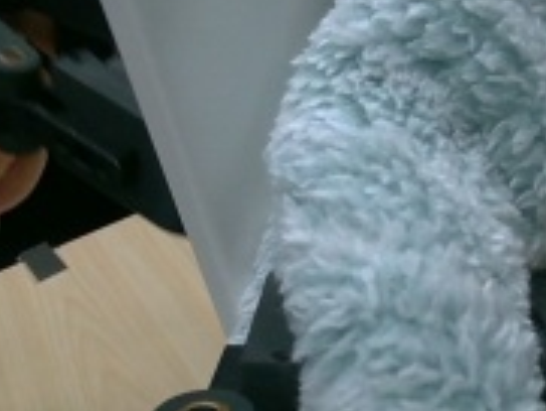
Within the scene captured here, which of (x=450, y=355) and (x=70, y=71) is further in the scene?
(x=70, y=71)

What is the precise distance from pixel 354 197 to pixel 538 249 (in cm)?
2.8

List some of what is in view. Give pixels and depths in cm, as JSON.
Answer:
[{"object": "cloth", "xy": [447, 297], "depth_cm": 6.9}]

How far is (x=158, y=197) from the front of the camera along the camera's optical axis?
5.07 inches

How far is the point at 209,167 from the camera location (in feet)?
0.42

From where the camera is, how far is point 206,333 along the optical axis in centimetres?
37.3

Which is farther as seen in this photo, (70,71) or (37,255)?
(37,255)

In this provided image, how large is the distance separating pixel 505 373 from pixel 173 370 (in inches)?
12.04

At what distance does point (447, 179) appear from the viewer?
0.253 feet

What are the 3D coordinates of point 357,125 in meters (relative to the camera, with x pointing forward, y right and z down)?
(0.080, 0.010, -0.010)

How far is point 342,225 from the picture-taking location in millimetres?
77

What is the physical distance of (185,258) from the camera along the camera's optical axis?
44.3cm

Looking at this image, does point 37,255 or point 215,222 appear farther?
point 37,255

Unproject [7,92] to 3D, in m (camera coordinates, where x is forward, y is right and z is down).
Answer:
(0.130, -0.049, -0.021)

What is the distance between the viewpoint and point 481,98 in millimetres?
78

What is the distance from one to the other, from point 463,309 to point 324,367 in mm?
17

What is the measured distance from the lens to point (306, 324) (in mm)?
76

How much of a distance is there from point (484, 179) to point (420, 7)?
0.86 inches
